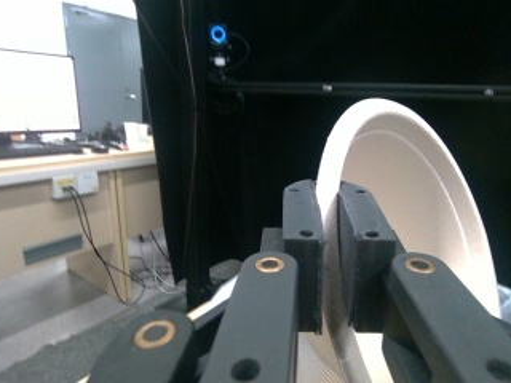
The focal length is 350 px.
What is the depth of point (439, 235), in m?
0.208
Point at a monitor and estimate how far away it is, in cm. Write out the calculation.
Location: (13, 85)
Edge pixels: (15, 51), (15, 133)
Size in the image = 133 − 51 = 82 px
Real size ≈ 34.0 cm
Distance from the camera = focal length × real size / size in the image = 350 × 34.0 / 82 = 145.1 cm
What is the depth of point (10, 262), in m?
1.279
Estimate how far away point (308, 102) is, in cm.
129.3
